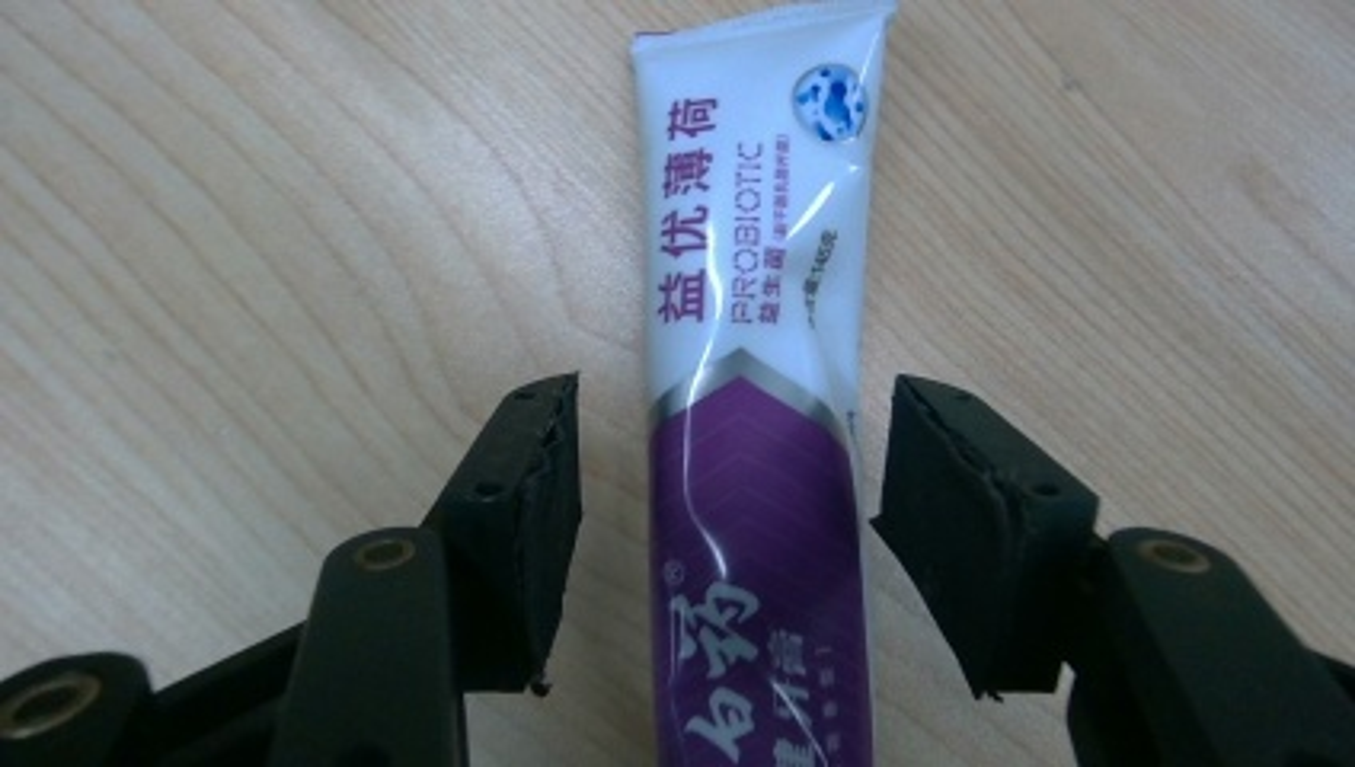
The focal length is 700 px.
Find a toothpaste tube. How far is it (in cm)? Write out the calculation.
Location: (758, 84)
Edges: (650, 383), (854, 383)
Size in the image = 854 - 650 = 204 px
Actual size ≈ 3.3 cm
Depth = focal length · actual size / size in the image = 700 · 3.3 / 204 = 11.3 cm
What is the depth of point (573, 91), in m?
0.13
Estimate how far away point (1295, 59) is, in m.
0.13
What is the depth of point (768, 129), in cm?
10.9
